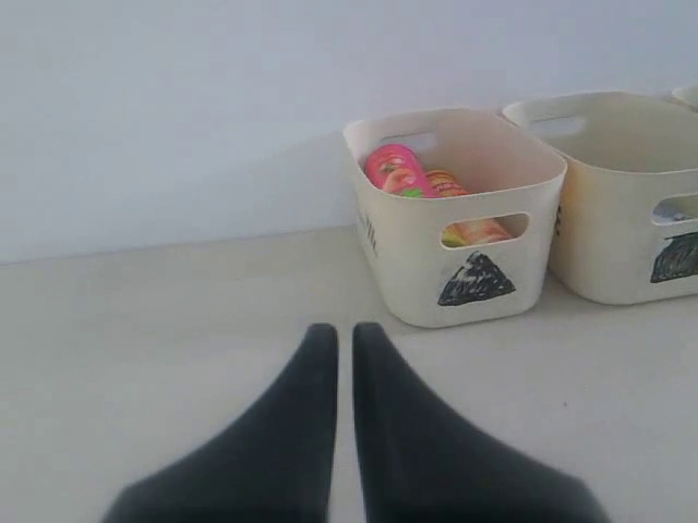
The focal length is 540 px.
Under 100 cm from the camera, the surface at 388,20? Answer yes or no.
Yes.

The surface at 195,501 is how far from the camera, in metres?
0.052 m.

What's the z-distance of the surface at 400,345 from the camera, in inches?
18.7 in.

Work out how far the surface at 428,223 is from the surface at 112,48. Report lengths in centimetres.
38.4 cm.

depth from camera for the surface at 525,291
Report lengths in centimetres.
49.2 cm.

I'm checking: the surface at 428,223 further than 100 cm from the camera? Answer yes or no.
No.

